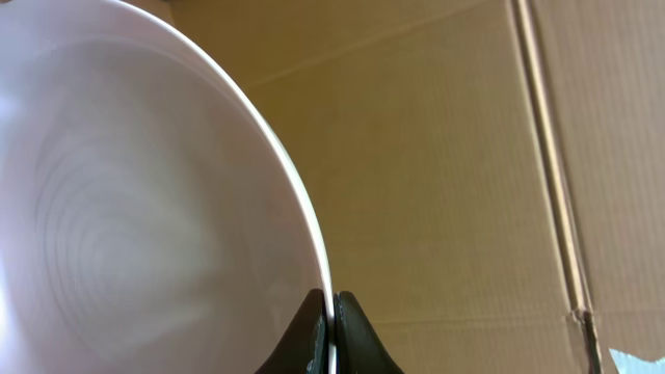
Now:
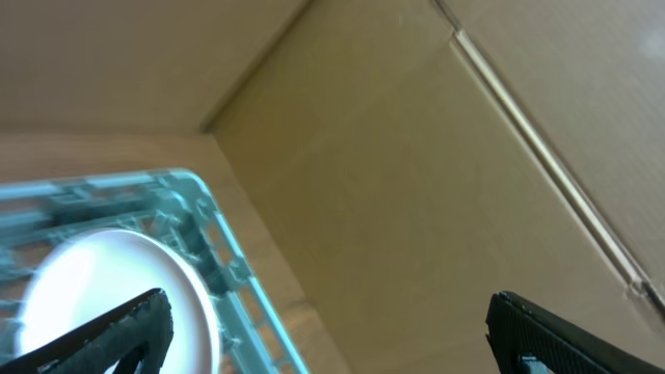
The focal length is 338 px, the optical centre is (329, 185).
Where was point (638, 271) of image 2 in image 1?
[588, 301]
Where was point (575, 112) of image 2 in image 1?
[605, 127]
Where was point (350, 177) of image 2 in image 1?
[331, 117]
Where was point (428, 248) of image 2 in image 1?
[393, 223]
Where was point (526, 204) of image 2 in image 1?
[513, 207]
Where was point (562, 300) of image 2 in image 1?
[507, 309]
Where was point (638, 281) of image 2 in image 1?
[582, 309]
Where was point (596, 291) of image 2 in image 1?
[542, 309]
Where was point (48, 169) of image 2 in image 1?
out of view
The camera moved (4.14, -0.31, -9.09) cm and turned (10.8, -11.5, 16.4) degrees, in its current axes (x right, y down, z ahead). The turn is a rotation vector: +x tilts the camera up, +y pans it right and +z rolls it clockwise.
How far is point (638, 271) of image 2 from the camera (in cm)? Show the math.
Match in image 1: (588, 301)
Lens distortion: small
Without the rotation = (588, 301) rotated by (-10.8, 11.5, -16.4) degrees = (787, 296)
Parallax in x = 787 − 638 = 149 px
Pixels from centre = 787 − 329 = 458 px
Depth = (focal length × move right − pixels from centre × move ahead) / parallax = (338 × 4.14 − 458 × (-9.09)) / 149 = (1399.32 − (-4163.22)) / 149 = 5562.54 / 149 = 37.3 cm
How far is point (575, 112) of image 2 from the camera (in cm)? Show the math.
Match in image 1: (605, 127)
Lens distortion: small
Without the rotation = (605, 127) rotated by (-10.8, 11.5, -16.4) degrees = (700, 87)
Parallax in x = 700 − 575 = 125 px
Pixels from centre = 700 − 329 = 371 px
Depth = (focal length × move right − pixels from centre × move ahead) / parallax = (338 × 4.14 − 371 × (-9.09)) / 125 = (1399.32 − (-3372.39)) / 125 = 4771.71 / 125 = 38.2 cm
